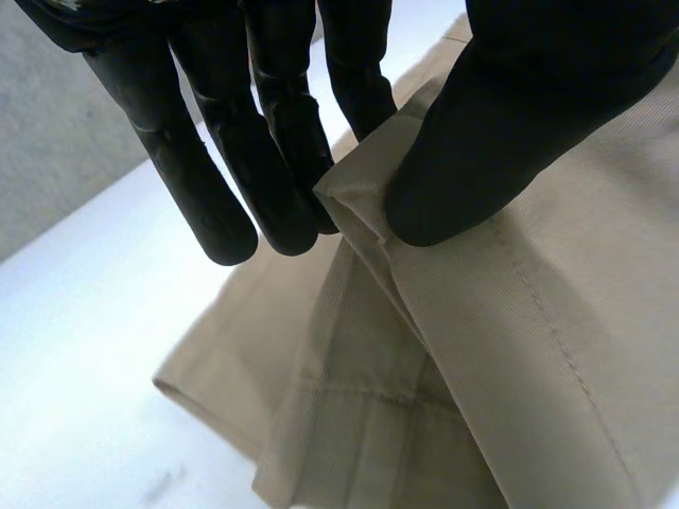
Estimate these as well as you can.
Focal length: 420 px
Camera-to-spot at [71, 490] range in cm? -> 24.8 cm
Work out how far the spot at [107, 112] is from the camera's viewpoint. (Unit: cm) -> 63.1 cm
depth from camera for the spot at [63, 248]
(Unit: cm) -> 57.8 cm
